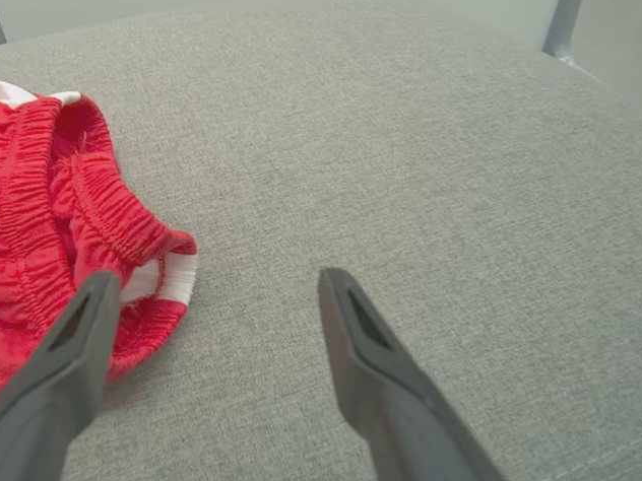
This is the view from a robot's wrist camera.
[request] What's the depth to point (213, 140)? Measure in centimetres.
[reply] 27.7 cm
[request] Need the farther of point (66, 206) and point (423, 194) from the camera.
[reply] point (423, 194)
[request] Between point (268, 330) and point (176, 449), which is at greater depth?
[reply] point (268, 330)
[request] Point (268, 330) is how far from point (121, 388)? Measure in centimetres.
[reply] 6.1 cm
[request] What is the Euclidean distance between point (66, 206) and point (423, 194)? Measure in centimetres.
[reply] 16.7 cm
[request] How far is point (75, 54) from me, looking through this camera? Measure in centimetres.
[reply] 36.0 cm
